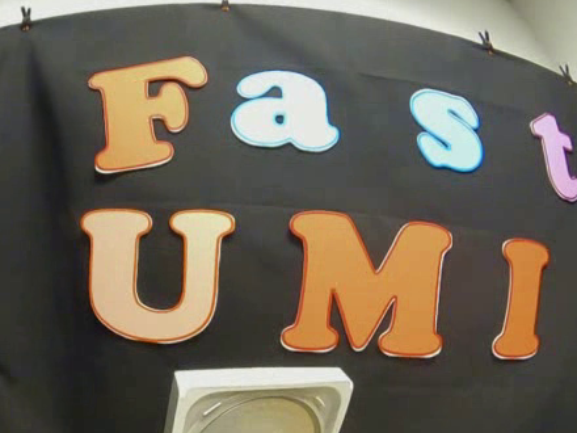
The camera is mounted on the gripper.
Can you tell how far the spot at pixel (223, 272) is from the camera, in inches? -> About 33.1 in.
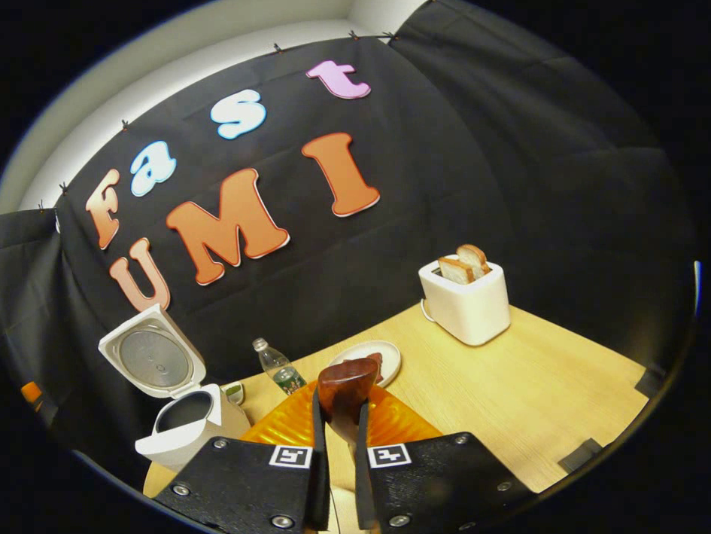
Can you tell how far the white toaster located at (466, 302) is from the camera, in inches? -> About 16.0 in.
